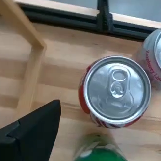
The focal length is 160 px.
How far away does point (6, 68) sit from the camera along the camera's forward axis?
0.861 ft

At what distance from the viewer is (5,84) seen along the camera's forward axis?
0.849 feet

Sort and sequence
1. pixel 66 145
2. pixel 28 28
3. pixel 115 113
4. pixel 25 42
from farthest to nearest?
1. pixel 25 42
2. pixel 66 145
3. pixel 28 28
4. pixel 115 113

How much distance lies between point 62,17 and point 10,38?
0.091 meters

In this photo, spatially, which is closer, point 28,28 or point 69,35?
point 28,28

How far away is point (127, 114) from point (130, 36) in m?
0.166

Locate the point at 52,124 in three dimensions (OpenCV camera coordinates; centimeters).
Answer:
(-1.5, 2.5, 9.3)

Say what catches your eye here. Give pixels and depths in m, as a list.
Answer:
- red can [114, 91]: 0.127 m

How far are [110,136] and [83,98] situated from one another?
13.2cm

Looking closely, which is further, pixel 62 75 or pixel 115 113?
pixel 62 75

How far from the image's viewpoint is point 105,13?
0.768ft

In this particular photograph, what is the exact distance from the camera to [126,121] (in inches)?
4.83

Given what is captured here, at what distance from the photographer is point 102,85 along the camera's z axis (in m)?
0.130

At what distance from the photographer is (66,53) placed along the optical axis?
26.0cm

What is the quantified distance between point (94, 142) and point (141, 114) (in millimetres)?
75

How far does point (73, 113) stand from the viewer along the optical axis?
0.802 ft

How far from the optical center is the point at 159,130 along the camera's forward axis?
0.232 meters

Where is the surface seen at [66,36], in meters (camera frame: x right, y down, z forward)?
(-0.022, -0.072, 0.264)
